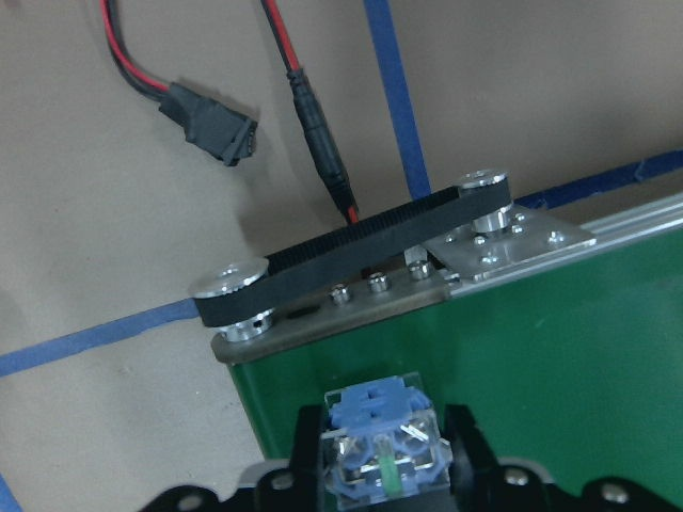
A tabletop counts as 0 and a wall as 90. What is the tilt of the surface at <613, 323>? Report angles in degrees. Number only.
1

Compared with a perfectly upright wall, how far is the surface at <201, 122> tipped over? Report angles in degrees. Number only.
85

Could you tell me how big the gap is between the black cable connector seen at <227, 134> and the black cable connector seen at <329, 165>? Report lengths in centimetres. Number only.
1.8

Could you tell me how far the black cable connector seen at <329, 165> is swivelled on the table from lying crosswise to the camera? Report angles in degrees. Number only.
68

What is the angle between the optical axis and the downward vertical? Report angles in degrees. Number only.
18

